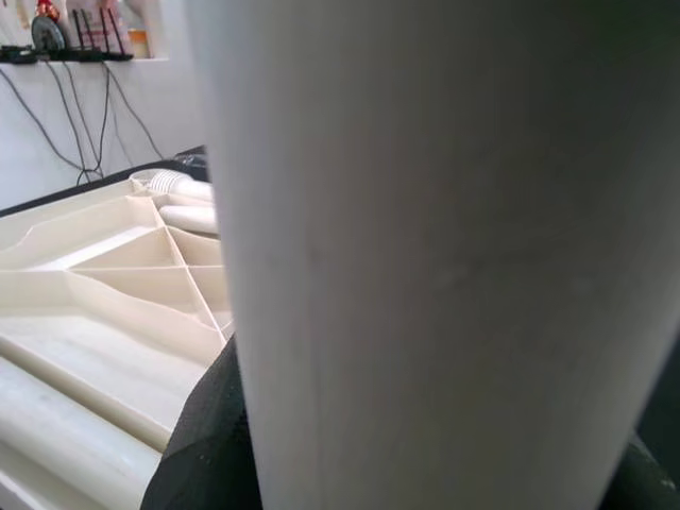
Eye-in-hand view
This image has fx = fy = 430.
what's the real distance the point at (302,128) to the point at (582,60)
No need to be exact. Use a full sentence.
The direct distance between the point at (302,128) and the point at (582,60) works out to 0.03 meters.

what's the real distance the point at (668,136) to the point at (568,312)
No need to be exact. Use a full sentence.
The direct distance between the point at (668,136) and the point at (568,312) works out to 0.02 meters.

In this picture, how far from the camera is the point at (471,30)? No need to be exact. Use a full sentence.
The camera is separated from the point at (471,30) by 0.04 meters.

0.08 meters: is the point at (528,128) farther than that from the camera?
no

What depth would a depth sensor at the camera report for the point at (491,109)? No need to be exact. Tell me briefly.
The depth of the point at (491,109) is 0.05 meters.

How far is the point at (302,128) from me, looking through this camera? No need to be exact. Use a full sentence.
From where the picture was taken, the point at (302,128) is about 0.05 meters away.

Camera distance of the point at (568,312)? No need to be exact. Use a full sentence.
In this image, the depth of the point at (568,312) is roughly 0.05 meters.

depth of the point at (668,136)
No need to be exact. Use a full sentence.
From the look of it, the point at (668,136) is 0.05 meters from the camera.

